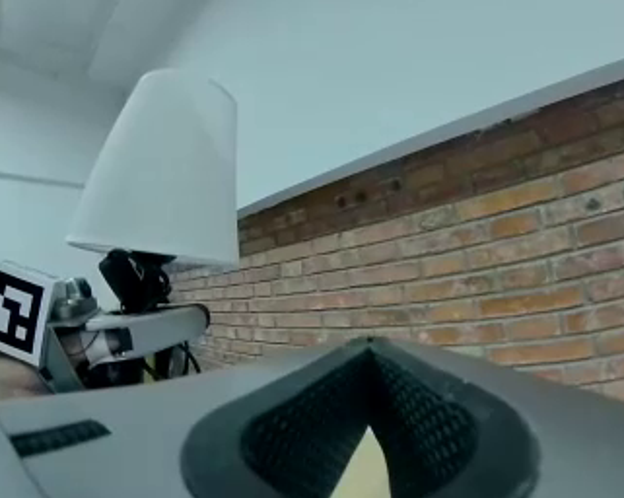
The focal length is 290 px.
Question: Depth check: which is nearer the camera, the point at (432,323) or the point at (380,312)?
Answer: point at (432,323)

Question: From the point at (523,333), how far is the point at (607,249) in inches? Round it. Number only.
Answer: 10

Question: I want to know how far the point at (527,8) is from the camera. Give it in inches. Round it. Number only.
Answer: 14

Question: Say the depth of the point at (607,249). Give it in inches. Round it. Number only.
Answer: 16

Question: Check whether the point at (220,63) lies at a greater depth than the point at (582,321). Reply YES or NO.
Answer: YES.

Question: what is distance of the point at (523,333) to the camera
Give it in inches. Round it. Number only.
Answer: 21

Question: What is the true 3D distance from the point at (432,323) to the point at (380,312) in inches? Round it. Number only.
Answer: 6

